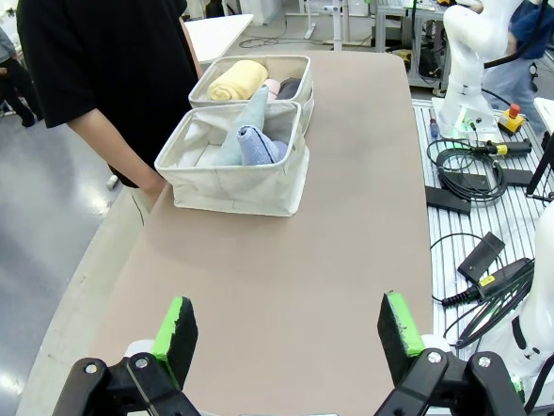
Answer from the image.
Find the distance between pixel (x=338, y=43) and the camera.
249.1 centimeters
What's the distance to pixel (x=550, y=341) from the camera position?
35.8 centimeters
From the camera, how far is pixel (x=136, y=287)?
61.7 centimeters
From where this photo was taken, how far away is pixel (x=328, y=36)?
363.9 centimeters
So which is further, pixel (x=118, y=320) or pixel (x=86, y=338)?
pixel (x=86, y=338)
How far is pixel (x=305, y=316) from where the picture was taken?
54.8 centimeters
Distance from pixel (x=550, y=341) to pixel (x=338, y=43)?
261.7 centimeters
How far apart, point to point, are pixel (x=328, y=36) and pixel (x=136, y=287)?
382.7 centimeters
